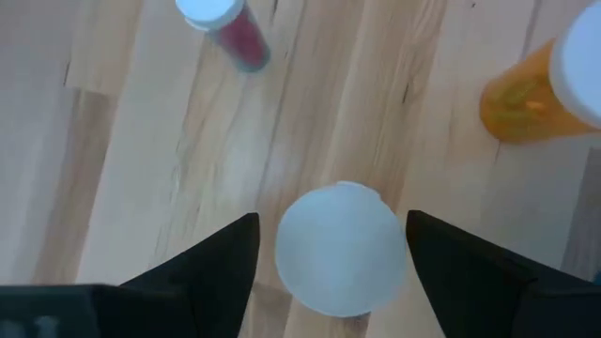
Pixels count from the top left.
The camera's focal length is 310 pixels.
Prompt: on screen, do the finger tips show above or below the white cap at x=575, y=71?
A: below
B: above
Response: A

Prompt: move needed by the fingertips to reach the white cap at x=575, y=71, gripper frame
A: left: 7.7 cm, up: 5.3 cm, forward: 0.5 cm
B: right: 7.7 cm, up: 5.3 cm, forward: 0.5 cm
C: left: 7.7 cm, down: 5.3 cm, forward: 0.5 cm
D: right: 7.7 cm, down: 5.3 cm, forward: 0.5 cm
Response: B

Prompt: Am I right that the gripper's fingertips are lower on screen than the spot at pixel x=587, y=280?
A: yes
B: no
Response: B

